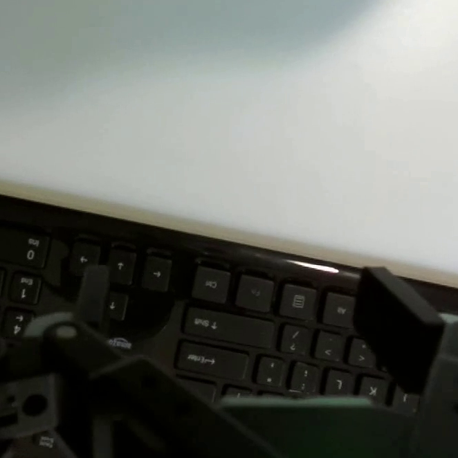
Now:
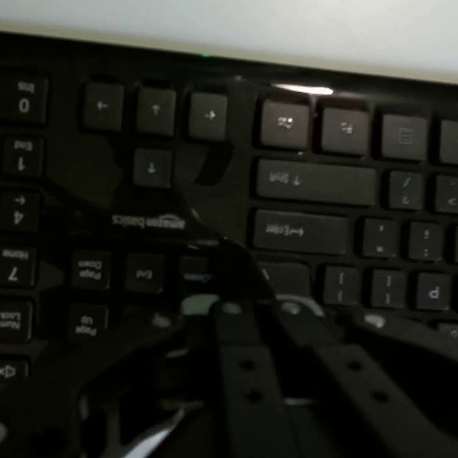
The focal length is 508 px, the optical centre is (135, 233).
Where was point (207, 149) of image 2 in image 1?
[153, 296]
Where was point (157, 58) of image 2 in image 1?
[127, 228]
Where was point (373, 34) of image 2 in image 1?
[290, 220]
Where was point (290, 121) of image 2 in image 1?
[215, 283]
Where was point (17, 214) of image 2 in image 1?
[16, 327]
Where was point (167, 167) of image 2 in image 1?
[124, 306]
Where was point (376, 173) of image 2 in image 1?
[274, 325]
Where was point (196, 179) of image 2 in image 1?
[143, 316]
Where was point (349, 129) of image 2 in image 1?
[258, 293]
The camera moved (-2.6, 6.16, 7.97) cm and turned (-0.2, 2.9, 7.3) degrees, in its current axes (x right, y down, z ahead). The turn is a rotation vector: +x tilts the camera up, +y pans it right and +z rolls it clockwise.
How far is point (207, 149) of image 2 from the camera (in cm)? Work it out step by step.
Same point in image 1: (153, 296)
Lens distortion: small
Corrected for the turn = (153, 296) rotated by (0.2, -2.9, -7.3) degrees = (135, 293)
Shift in y = 293 - 149 = 144 px
Pixels from centre = 293 - 233 = 60 px
Depth = (focal length × move down - pixels from centre × move ahead) / shift = (508 × 6.16 - 60 × 7.97) / 144 = (3129.28 - 478.2) / 144 = 2651.08 / 144 = 18.4 cm
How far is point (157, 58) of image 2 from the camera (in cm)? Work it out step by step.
Same point in image 1: (127, 228)
Lens distortion: small
Corrected for the turn = (127, 228) rotated by (0.2, -2.9, -7.3) degrees = (101, 229)
Shift in y = 229 - 58 = 171 px
Pixels from centre = 229 - 233 = -4 px
Depth = (focal length × move down - pixels from centre × move ahead) / shift = (508 × 6.16 - (-4) × 7.97) / 171 = (3129.28 - (-31.88)) / 171 = 3161.16 / 171 = 18.5 cm
